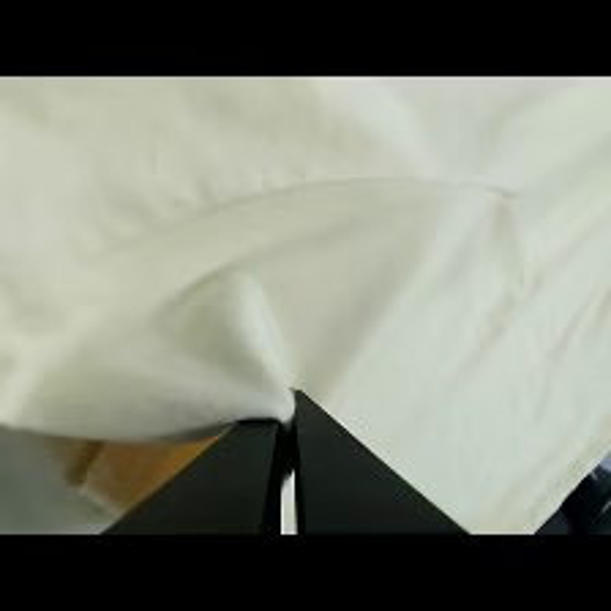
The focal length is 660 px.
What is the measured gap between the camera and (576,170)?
0.36 meters

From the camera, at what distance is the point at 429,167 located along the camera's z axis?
29.0cm

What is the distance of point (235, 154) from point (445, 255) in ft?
0.41

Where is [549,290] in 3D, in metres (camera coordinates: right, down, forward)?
(0.151, -0.014, 0.373)

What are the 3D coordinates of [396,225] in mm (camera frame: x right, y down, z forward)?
(48, -39, 283)

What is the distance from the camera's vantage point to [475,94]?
11.81 inches

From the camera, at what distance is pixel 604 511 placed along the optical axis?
0.51m

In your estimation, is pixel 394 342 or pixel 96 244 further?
pixel 394 342

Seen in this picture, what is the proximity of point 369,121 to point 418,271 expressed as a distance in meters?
0.07

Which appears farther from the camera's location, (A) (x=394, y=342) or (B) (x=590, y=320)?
(B) (x=590, y=320)

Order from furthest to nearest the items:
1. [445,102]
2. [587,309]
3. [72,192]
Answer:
[587,309] > [445,102] > [72,192]

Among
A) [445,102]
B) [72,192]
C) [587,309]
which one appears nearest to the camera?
[72,192]

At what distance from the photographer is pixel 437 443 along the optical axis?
0.34 metres

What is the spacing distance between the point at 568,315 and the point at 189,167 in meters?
0.27

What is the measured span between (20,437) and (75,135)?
0.09 m

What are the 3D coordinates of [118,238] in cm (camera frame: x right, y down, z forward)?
(-5.3, -2.5, 20.8)

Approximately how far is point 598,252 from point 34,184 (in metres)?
0.34

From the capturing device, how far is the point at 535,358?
0.38m

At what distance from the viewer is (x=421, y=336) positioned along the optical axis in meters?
0.31

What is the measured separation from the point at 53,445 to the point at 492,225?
0.23 metres

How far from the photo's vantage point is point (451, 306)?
319mm

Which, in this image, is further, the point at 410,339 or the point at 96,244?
the point at 410,339

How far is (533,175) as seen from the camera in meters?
0.34
